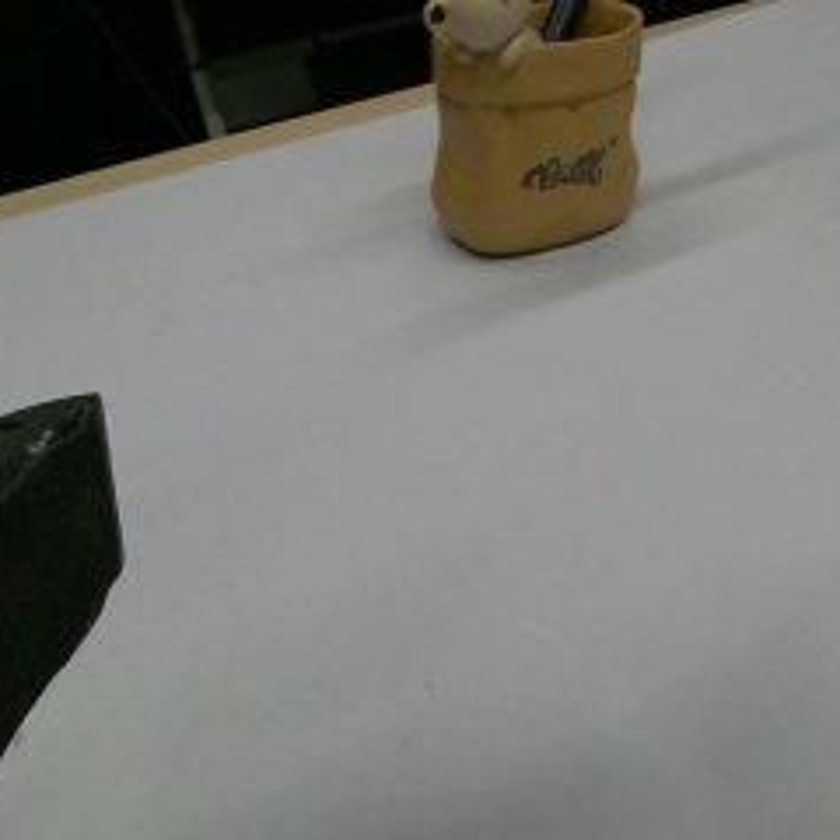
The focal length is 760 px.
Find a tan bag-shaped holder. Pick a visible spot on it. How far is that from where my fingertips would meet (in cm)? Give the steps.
Where the fingertips would meet: pixel (502, 470), depth ≈ 11.4 cm
Tan bag-shaped holder: pixel (537, 155), depth ≈ 27.6 cm
Forward = object depth - fingertip depth = 27.6 - 11.4 = 16.2 cm
Right of the fingertips ≈ 2.7 cm
Down from the fingertips ≈ -10.4 cm
Total distance = sqrt(forward^2 + right^2 + down^2) = sqrt(16.2^2 + 2.7^2 + (-10.4)^2) = 19.4 cm
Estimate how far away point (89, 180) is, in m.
0.468
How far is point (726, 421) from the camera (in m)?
0.214
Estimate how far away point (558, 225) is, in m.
0.294
